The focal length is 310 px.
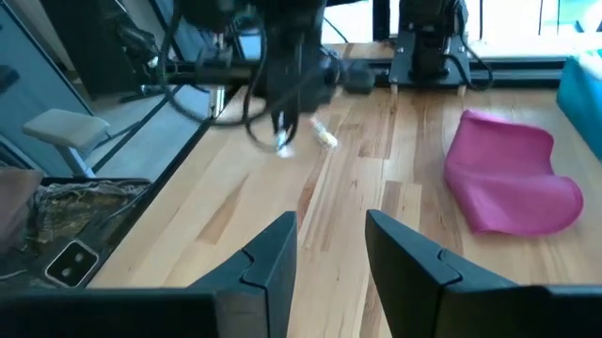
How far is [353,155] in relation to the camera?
0.434m

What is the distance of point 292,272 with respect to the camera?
0.286 ft

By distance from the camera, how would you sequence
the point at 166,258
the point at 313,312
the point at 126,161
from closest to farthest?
1. the point at 313,312
2. the point at 166,258
3. the point at 126,161

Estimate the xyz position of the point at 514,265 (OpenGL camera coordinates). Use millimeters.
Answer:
(200, -93, -291)

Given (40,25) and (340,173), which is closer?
(340,173)

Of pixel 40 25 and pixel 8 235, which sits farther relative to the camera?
pixel 40 25

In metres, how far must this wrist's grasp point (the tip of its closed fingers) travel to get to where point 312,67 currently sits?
0.188

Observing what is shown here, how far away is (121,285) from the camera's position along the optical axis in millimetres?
343

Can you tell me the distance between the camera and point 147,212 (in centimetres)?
41.7

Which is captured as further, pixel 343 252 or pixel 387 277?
pixel 343 252

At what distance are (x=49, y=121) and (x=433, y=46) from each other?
83.0 centimetres

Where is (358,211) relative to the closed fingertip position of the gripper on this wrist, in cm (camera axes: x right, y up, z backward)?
(5.1, -3.3, -25.5)

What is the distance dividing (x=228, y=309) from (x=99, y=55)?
2999 millimetres

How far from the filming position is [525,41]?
56.5cm

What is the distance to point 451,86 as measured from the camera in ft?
1.599

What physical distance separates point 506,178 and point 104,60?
290.4 cm

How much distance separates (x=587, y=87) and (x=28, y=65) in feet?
7.416

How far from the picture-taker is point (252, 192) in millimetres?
414

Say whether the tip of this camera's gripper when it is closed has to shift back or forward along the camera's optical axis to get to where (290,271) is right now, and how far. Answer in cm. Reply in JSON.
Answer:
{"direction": "back", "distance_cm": 2.4}

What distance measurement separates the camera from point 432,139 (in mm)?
432

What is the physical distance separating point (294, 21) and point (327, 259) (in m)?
0.236

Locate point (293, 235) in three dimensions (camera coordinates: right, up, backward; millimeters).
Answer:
(-4, -19, -86)

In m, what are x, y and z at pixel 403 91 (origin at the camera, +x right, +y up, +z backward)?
(0.165, 0.133, -0.526)

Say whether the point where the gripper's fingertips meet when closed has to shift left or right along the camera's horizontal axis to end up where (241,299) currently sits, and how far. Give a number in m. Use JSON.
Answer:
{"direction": "left", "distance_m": 0.020}

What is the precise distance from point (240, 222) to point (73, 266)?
0.610 feet

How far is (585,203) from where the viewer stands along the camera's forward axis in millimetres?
325

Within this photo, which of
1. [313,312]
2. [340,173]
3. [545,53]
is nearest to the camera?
[313,312]
